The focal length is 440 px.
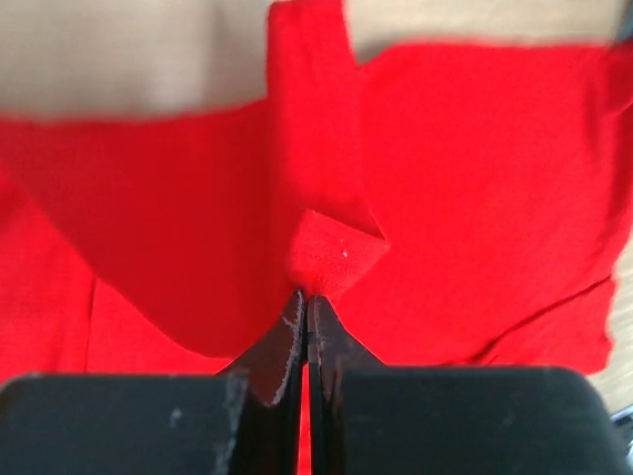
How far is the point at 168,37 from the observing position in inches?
9.23

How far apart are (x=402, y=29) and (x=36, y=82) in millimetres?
218

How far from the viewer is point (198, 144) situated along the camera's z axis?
254mm

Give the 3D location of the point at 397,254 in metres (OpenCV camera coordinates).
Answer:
(0.063, 0.013, 0.339)

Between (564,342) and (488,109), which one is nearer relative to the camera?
(488,109)

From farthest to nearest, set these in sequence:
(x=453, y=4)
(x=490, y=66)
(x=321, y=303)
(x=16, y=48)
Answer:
(x=490, y=66) > (x=453, y=4) > (x=16, y=48) > (x=321, y=303)

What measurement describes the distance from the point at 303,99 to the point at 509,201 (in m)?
0.233

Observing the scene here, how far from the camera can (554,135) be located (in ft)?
1.225

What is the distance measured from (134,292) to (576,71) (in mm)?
383

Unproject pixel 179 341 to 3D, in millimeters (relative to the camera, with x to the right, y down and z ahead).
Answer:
(-88, 67, 278)

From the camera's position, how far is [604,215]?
433 mm

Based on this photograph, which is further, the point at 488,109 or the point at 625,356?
the point at 625,356

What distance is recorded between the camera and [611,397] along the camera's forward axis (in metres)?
0.562

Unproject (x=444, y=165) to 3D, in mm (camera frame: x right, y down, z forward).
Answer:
(98, -55, 334)

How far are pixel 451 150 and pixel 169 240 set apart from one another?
21.4cm

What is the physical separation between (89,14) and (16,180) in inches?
3.59

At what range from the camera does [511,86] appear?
0.338 meters

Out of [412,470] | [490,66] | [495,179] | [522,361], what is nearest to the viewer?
[412,470]

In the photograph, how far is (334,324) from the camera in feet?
0.364

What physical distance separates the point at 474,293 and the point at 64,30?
1.156ft

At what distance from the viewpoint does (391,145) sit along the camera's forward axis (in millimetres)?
309

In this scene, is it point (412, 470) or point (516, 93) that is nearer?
point (412, 470)

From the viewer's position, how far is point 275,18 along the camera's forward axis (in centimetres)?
23.1
